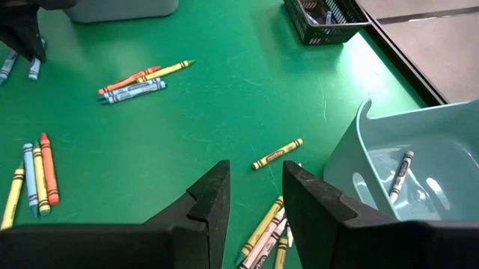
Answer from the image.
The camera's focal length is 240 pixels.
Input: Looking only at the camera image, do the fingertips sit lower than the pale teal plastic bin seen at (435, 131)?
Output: Yes
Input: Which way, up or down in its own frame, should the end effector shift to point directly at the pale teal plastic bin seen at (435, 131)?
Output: Down
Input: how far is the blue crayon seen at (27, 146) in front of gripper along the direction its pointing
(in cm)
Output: 16.1cm
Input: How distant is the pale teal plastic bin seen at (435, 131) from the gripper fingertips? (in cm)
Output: 36.4cm
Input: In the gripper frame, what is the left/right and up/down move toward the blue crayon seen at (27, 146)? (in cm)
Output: Left by 25.6cm; down by 5.8cm
